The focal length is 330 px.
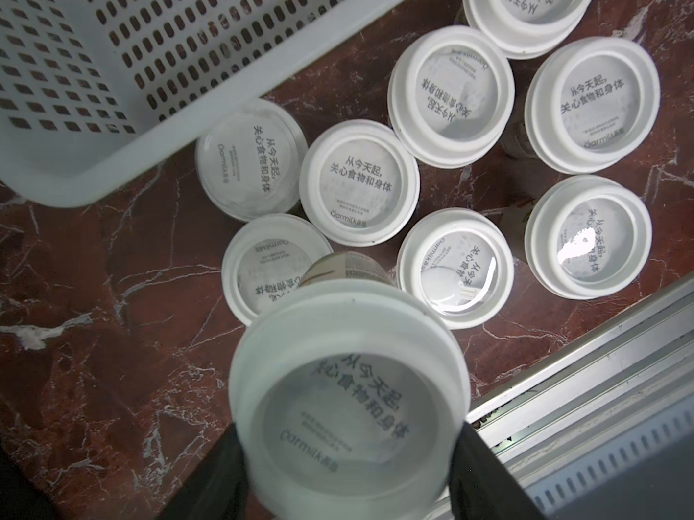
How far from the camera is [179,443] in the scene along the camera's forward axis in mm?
304

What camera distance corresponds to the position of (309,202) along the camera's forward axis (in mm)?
190

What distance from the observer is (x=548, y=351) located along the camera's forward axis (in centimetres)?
29.6

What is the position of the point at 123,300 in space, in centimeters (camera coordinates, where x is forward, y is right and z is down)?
(27.9, -18.8, 3.2)

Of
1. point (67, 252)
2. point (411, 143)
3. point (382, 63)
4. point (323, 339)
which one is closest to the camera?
point (323, 339)

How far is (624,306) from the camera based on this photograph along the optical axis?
290 millimetres

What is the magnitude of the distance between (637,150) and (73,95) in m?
0.42

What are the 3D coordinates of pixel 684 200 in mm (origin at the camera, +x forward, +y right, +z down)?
(275, 283, -47)

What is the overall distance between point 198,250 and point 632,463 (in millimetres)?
431

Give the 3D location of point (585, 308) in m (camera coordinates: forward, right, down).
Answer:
(0.290, 0.209, 0.039)

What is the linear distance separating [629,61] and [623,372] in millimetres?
247

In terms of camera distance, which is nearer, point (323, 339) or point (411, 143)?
point (323, 339)

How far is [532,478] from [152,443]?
0.35m

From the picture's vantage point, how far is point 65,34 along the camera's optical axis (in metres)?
0.22

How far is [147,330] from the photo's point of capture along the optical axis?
11.20 inches

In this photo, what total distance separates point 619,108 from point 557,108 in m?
0.04

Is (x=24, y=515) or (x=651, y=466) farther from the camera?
(x=651, y=466)

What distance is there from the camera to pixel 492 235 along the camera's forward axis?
7.66 inches

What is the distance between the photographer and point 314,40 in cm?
15.1

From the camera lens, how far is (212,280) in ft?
0.91

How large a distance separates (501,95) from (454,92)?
0.085 ft

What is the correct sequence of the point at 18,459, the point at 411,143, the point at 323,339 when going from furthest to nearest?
the point at 18,459
the point at 411,143
the point at 323,339

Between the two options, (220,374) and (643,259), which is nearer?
(643,259)
